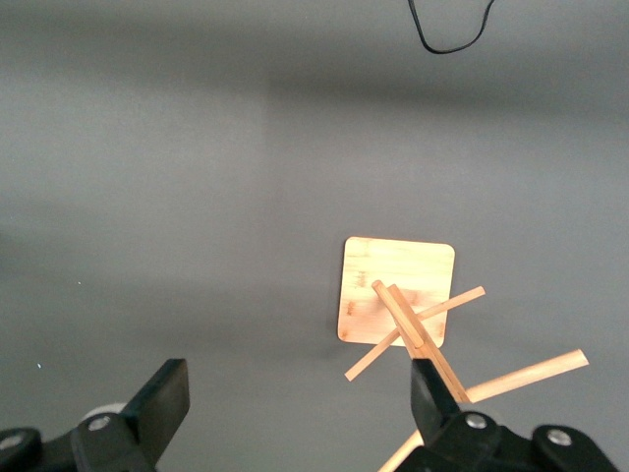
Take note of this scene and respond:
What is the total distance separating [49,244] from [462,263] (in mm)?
640

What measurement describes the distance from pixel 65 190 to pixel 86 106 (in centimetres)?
13.1

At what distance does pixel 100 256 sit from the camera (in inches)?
23.23

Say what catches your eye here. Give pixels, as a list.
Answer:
- rack (398, 296)

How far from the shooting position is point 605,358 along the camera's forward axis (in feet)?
1.92

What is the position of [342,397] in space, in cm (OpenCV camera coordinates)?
(4.0, 25.5, 60.5)

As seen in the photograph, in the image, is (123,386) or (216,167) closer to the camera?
(216,167)

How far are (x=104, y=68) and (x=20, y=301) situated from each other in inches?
15.35

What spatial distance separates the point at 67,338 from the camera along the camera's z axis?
60.7 cm

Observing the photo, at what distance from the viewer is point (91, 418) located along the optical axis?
0.11m

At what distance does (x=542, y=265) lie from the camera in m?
0.57

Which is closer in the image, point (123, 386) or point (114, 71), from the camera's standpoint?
point (114, 71)

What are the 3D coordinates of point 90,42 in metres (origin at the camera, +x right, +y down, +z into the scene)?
(-0.333, -0.287, 0.555)

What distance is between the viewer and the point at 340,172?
0.56 m

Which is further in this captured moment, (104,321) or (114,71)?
(104,321)

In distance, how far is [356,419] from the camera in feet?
2.00

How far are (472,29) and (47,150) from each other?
0.65m

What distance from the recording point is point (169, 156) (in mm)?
570
